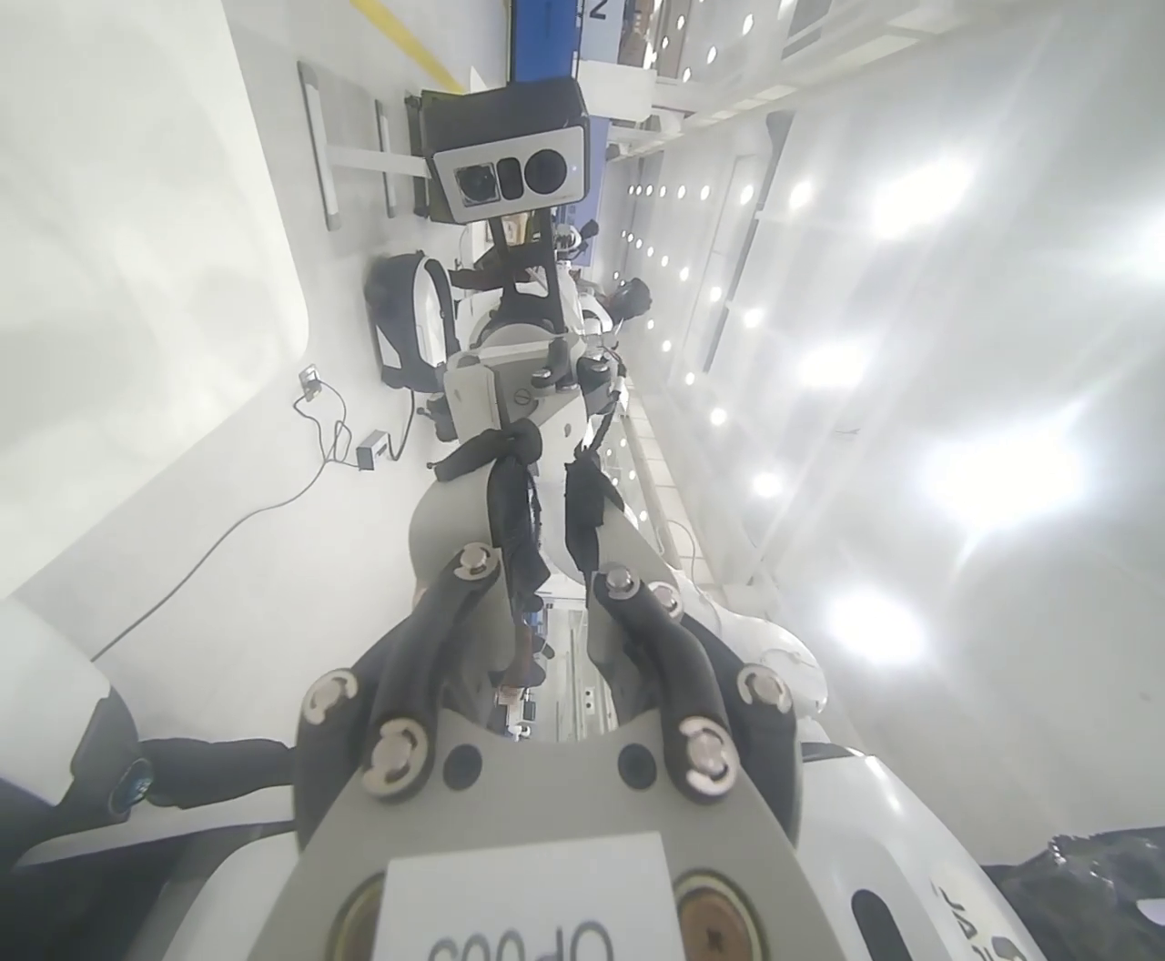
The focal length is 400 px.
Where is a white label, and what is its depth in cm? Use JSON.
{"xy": [596, 899], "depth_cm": 4.6}
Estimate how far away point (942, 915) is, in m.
0.273
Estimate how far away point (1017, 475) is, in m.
2.986
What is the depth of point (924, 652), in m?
3.555
